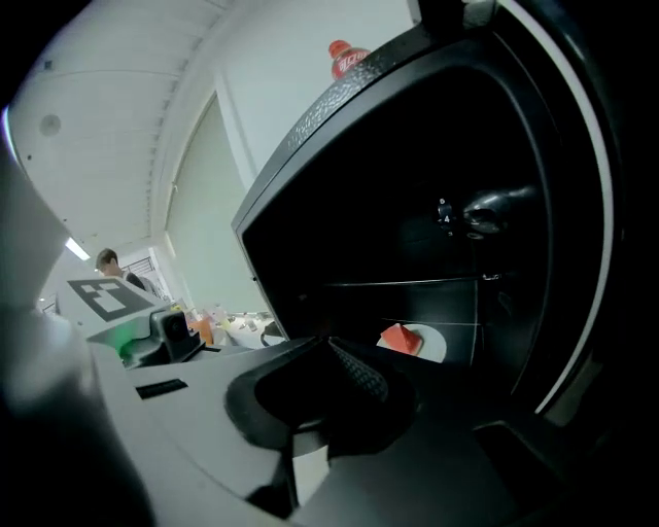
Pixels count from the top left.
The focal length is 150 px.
Say the depth of the plate at x=434, y=346. The plate at x=434, y=346 sits about 26.9 centimeters away.
From the camera's viewpoint, is the surface at x=264, y=126 closer in than the surface at x=237, y=311? yep
For this image, is the surface at x=254, y=275 less than 12 centimeters away from the camera? nope
How much distance separates the camera from the surface at x=246, y=300? Looks like 136.9 centimeters.
Work out how far the surface at x=297, y=136 is from the camera's viewpoint. The surface at x=297, y=136 sits about 9.7 centimeters away.
